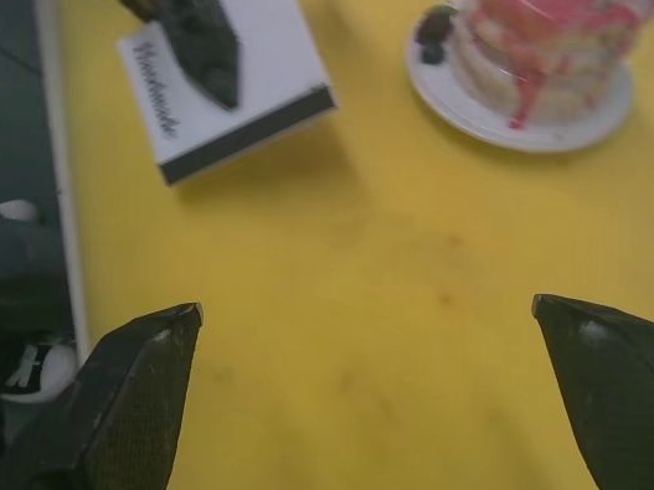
Along the camera's viewing axis, the point at x=71, y=137 is 24.6 cm out.
Measured in 3D, the distance from the point at x=611, y=436 to the point at x=158, y=408 is 7.3 cm.
The Euclidean distance from the point at x=49, y=288 to the point at x=71, y=137 measures 19.1 cm.
